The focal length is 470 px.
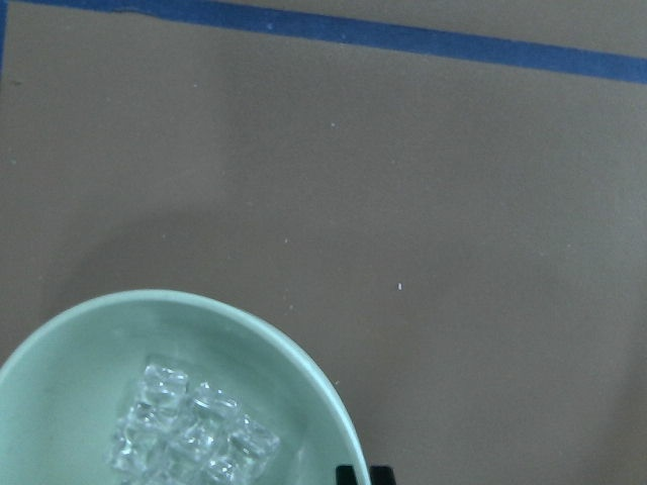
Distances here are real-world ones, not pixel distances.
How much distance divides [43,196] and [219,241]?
0.078m

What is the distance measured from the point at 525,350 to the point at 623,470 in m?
0.071

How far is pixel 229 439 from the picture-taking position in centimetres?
19.0

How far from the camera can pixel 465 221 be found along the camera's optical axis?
19.9 centimetres

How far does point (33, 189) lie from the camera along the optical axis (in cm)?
19.9

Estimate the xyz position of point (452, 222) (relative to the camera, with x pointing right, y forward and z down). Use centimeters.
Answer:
(5.4, 19.9, -0.8)

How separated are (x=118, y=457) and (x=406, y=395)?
124 millimetres

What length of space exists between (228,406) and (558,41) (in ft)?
0.661

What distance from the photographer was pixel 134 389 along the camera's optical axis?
191 mm

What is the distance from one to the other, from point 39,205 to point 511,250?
7.96 inches

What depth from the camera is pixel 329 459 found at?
0.625 feet

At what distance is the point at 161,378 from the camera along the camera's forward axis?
0.191 metres

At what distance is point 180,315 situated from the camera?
0.613 ft

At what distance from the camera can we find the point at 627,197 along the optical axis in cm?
19.7

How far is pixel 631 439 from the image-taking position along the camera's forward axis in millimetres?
205

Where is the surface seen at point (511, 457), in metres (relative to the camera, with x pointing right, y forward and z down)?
(0.083, 0.207, 0.096)

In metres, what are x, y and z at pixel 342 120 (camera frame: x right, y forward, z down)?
(0.007, 0.196, -0.050)

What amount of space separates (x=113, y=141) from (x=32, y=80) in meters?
0.042
